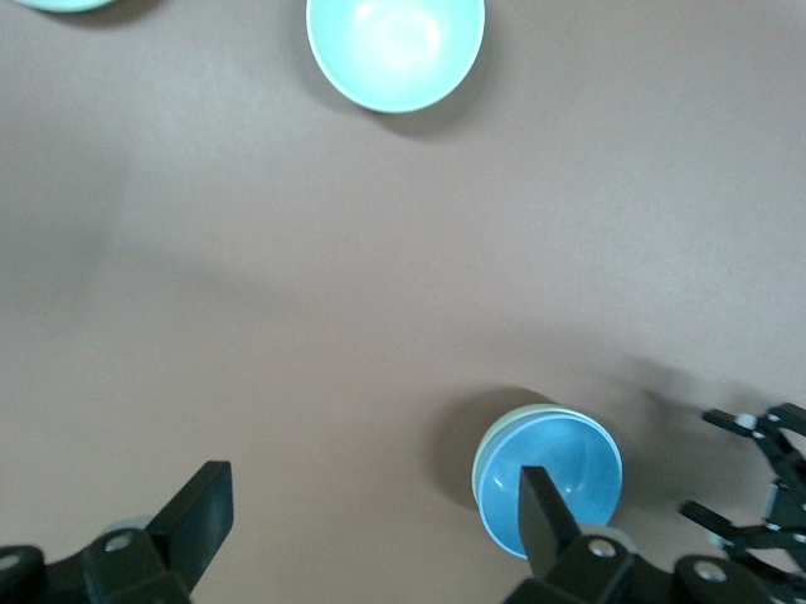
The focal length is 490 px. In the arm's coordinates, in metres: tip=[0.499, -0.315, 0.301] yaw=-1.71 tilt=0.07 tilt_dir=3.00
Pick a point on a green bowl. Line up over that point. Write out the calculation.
Green bowl: pixel (481, 457)
Spot straight below the gripper: (396, 321)
Offset right in the image ~ 0.073 m
Offset up in the image ~ -0.111 m
Image right, in the arm's axes = (cos(yaw), sin(yaw)) = (cos(-1.71), sin(-1.71)) = (-0.139, -0.990)
Image up, in the arm's axes = (-sin(yaw), cos(yaw)) = (0.990, -0.139)
Move = offset right * image right + offset up * image up = 0.073 * (-0.139, -0.990) + (-0.111) * (0.990, -0.139) = (-0.120, -0.057) m
Target = tip + move = (0.499, -0.315) + (-0.120, -0.057) = (0.379, -0.372) m
Length of the move = sqrt((-0.120)**2 + (-0.057)**2) = 0.133 m
Already lined up (within 0.02 m)? 0.133 >= 0.02, so no
